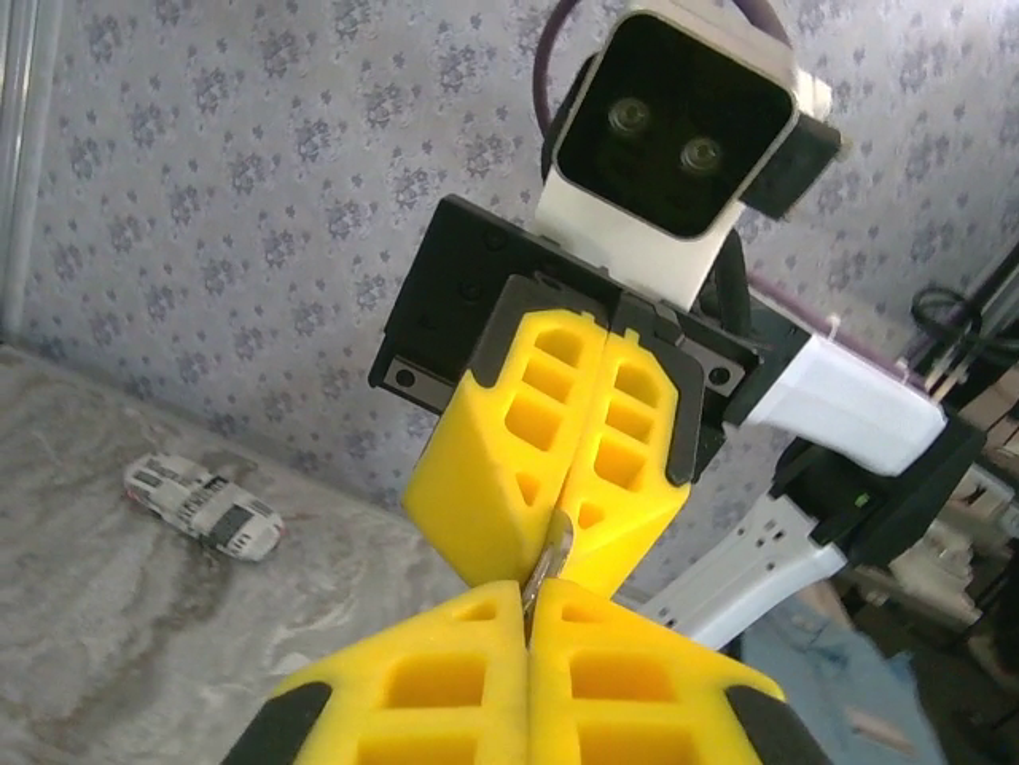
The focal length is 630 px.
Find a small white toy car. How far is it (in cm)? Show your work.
Location: (203, 498)
Endpoints: (133, 462), (275, 547)
Size in pixels = √((275 − 133)² + (547 − 462)²) = 165 px
Real size ≈ 16.4 cm
Depth = focal length × real size ÷ size in pixels = 630 × 16.4 ÷ 165 = 62.6 cm
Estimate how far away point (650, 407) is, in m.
0.137
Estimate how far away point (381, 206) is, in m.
0.691
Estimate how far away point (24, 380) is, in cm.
68.2
